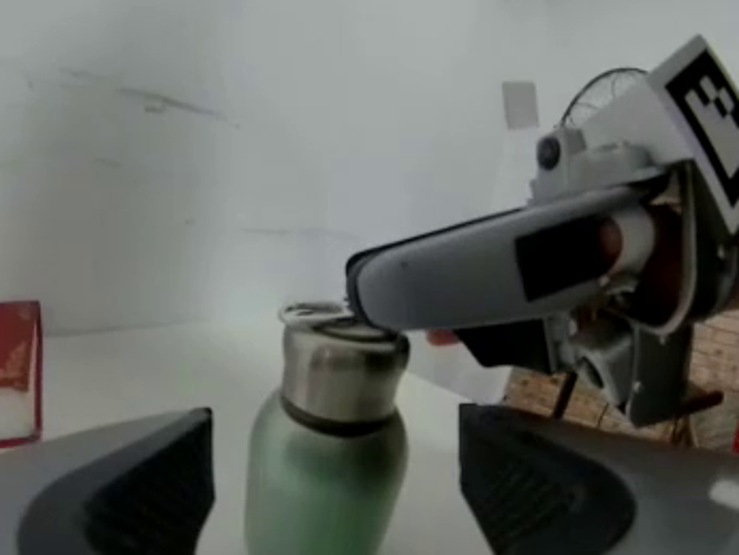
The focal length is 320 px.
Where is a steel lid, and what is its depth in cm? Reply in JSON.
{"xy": [340, 368], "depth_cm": 10.8}
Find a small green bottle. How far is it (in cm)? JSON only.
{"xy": [325, 487], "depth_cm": 10.5}
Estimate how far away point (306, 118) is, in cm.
50.5
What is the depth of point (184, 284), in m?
0.41
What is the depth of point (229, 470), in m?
0.21
